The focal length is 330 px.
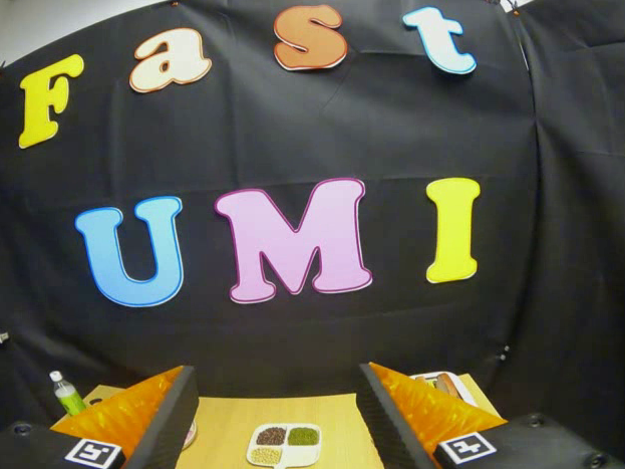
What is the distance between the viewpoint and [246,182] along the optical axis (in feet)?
2.590

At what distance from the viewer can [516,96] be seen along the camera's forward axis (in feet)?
2.701

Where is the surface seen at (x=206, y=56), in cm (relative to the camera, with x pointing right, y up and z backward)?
(-27.8, 56.7, -75.0)

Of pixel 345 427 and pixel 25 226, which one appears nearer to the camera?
pixel 345 427

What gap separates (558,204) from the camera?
82.7cm

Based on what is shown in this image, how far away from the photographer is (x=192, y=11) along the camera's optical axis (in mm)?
733

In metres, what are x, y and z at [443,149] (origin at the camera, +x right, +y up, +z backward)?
(0.363, 0.266, -0.824)

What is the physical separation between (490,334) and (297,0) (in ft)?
4.329

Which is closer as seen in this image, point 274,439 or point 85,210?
point 274,439

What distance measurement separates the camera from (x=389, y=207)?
823mm

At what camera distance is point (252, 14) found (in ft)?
2.454

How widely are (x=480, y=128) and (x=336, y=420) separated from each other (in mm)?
974

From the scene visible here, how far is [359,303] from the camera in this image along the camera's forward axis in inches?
32.91

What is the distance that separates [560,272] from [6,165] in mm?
1862

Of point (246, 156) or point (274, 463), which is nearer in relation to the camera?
point (274, 463)

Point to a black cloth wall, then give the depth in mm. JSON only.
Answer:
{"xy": [281, 140], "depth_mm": 789}

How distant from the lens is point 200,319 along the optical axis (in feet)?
2.670

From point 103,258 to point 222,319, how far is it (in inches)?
15.31
